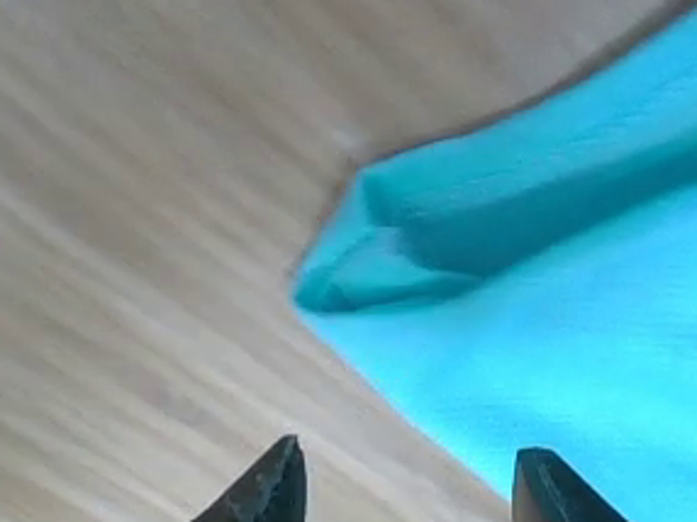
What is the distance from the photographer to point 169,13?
156 mm

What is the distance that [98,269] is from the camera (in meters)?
0.177

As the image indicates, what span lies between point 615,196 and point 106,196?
89 millimetres

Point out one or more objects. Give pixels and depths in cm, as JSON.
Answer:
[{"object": "shirt", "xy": [386, 235], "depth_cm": 17.2}]

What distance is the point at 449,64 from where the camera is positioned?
0.159 m

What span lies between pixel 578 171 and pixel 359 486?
0.269 ft

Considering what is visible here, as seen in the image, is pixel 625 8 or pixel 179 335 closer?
pixel 625 8

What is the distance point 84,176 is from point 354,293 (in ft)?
0.167

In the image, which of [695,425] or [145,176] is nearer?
[145,176]

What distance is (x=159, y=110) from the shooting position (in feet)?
0.536

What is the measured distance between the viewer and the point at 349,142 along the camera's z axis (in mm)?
165

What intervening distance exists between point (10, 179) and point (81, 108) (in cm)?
1.8

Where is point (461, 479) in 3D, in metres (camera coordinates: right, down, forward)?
(0.024, 0.047, 0.201)

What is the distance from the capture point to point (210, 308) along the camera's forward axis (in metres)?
0.181

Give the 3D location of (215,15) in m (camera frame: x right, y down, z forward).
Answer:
(-0.020, -0.038, 0.156)

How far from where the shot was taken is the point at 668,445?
195 millimetres

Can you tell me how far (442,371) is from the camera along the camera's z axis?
183mm
